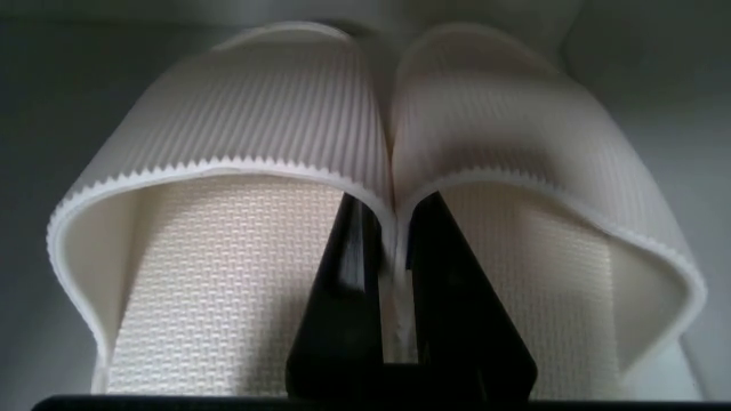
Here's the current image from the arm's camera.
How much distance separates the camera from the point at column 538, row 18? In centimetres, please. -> 20.5
